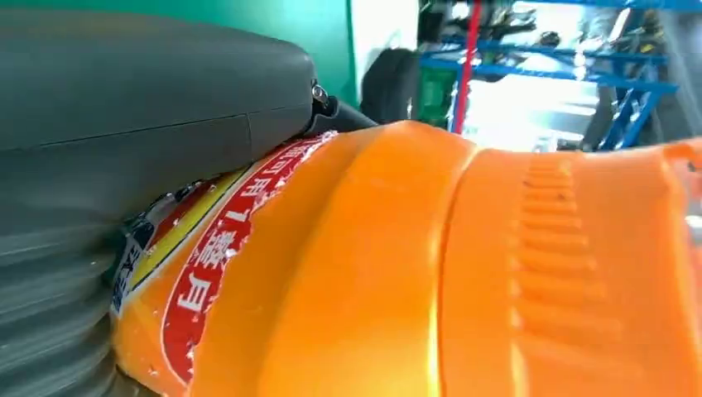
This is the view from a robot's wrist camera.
What depth does the camera see the spot at pixel (377, 72) at in millimetres? Leave out the unit. 886
